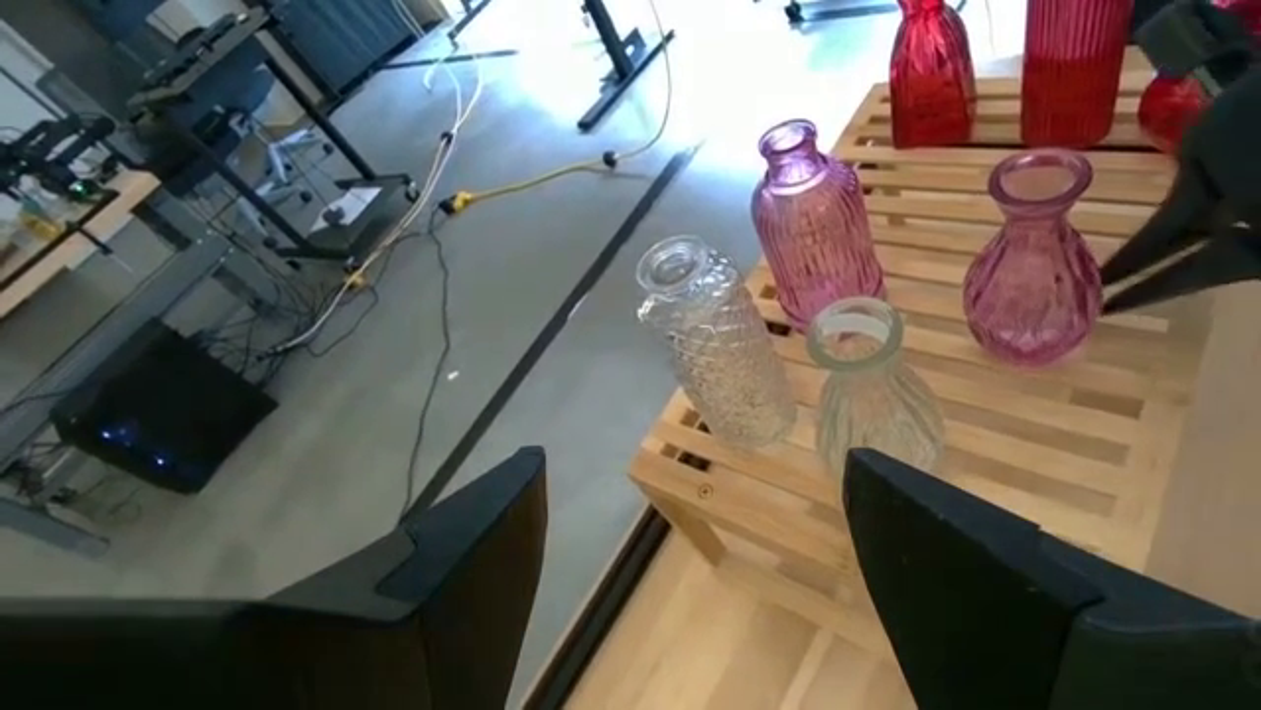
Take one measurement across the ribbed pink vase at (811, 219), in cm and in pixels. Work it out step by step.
Real size ≈ 5.8 cm
Opposite edges: (758, 237), (863, 203)
Apparent size = √((863 − 758)² + (237 − 203)²) = 110 px
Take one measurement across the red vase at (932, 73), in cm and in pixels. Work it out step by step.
Real size ≈ 5.4 cm
Opposite edges: (891, 73), (972, 73)
Apparent size = 972 − 891 = 81 px
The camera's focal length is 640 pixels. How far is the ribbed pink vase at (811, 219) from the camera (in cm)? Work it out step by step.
Distance from the camera = focal length × real size / apparent size = 640 × 5.8 / 110 = 33.7 cm
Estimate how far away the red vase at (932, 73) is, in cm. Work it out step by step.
Distance from the camera = focal length × real size / apparent size = 640 × 5.4 / 81 = 42.7 cm
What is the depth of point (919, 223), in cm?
42.7
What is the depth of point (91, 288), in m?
3.02
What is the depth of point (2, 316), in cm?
214.4
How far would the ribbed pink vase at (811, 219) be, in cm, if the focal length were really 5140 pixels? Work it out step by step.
Distance from the camera = focal length × real size / apparent size = 5140 × 5.8 / 110 = 271.0 cm
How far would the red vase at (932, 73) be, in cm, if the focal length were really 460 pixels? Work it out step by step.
Distance from the camera = focal length × real size / apparent size = 460 × 5.4 / 81 = 30.7 cm
